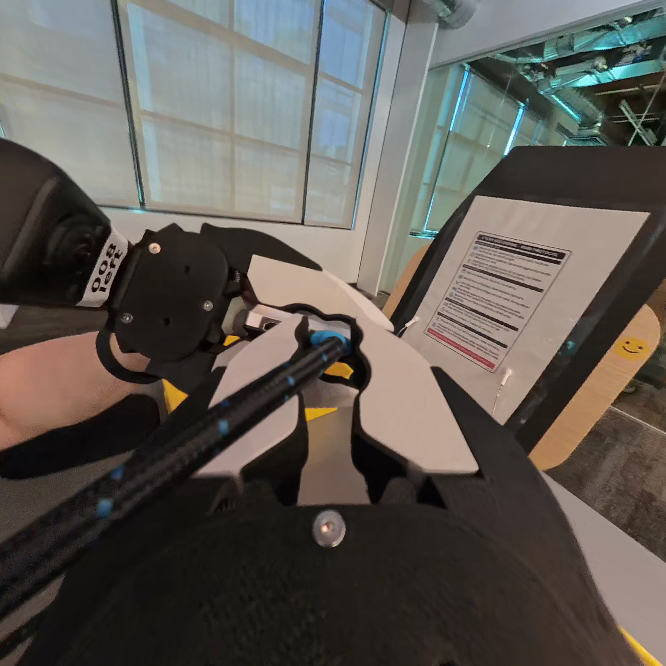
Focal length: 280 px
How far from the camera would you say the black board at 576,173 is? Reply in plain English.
The black board at 576,173 is at a depth of 40.1cm.
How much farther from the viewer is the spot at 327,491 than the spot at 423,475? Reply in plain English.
The depth offset of the spot at 327,491 relative to the spot at 423,475 is 35.1cm.
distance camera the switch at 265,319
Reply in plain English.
From the lens, the switch at 265,319 is about 14.9cm away.
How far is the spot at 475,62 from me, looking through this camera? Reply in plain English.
The spot at 475,62 has a depth from the camera of 346.2cm.
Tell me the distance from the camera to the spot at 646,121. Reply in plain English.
The camera sees the spot at 646,121 at a depth of 387.8cm.
